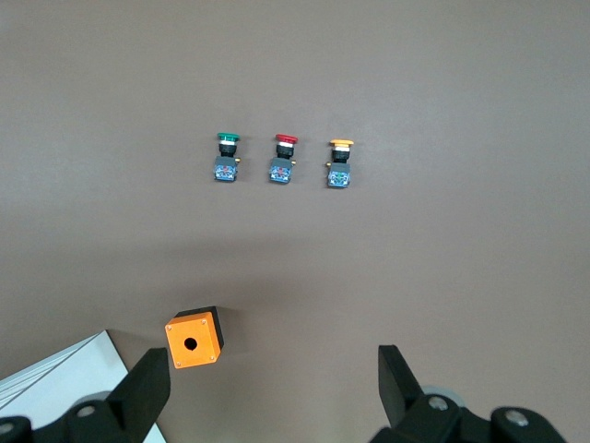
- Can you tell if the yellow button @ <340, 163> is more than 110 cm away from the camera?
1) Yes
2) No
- 2)
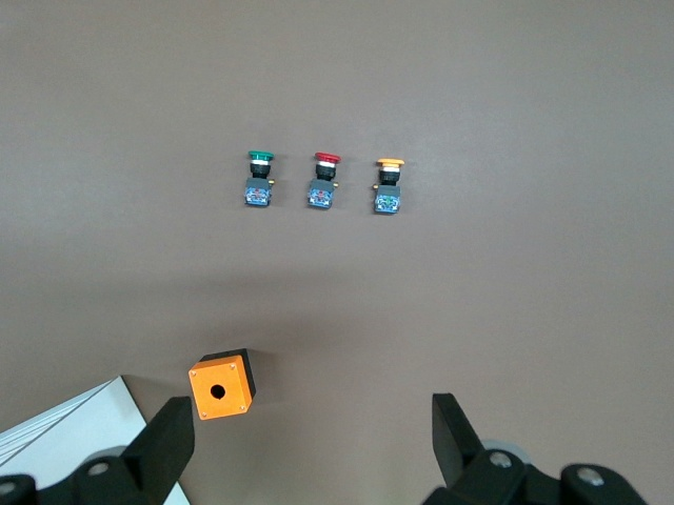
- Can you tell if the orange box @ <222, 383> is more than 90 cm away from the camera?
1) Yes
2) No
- 2)
